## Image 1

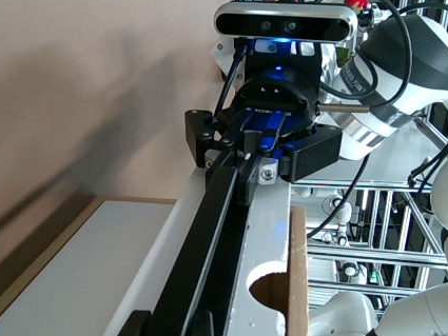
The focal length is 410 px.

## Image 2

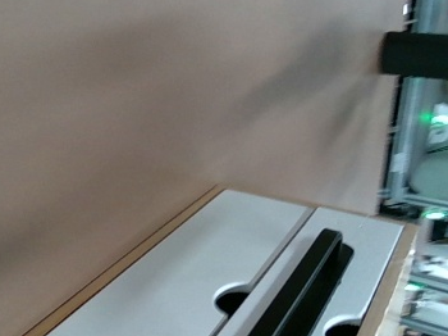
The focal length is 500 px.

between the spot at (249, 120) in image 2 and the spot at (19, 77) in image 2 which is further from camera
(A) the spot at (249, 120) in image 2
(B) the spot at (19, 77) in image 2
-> (A)
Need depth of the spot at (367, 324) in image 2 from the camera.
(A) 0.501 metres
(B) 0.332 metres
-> (B)
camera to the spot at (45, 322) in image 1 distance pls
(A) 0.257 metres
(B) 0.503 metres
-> (A)
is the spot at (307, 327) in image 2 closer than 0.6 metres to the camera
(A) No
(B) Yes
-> (B)
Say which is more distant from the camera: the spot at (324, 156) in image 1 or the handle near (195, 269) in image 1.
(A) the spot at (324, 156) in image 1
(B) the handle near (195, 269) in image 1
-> (A)
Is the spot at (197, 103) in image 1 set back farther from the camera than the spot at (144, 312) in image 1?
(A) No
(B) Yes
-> (B)
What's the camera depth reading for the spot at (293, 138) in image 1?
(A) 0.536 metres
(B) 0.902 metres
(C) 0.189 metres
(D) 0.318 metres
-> (D)
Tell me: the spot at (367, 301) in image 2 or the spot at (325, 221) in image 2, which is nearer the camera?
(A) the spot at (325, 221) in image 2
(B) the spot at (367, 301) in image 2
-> (B)
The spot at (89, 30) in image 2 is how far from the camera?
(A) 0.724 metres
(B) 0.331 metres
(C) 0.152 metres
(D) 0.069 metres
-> (B)
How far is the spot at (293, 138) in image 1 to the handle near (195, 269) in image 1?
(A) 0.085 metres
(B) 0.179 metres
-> (B)
